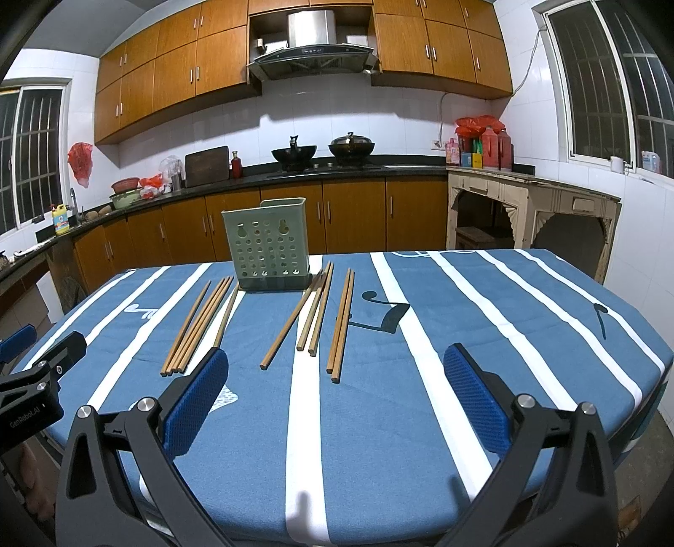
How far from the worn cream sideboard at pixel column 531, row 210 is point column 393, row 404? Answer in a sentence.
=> I get 36.3 inches.
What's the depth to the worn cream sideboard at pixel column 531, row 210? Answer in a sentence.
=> I'd say 29.3 inches.
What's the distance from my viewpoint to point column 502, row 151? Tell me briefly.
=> 61.9 inches from the camera.
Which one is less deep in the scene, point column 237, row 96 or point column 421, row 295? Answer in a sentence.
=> Point column 421, row 295 is nearer.
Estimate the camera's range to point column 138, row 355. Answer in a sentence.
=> I'd estimate 10.7 inches.
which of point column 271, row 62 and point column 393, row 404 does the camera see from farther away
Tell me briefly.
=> Farther: point column 271, row 62
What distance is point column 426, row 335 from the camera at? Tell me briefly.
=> Roughly 12.1 inches from the viewpoint.
